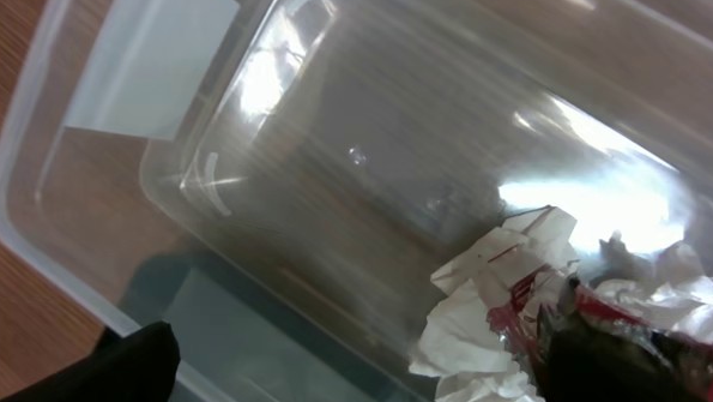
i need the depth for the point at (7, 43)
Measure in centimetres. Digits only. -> 26.9
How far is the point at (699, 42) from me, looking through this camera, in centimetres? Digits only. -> 18.4
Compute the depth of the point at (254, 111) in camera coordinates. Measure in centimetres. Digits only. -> 23.3
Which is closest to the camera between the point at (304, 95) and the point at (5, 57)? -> point at (304, 95)
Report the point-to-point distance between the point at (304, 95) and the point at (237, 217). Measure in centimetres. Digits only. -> 8.4
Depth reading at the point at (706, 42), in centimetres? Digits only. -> 18.4
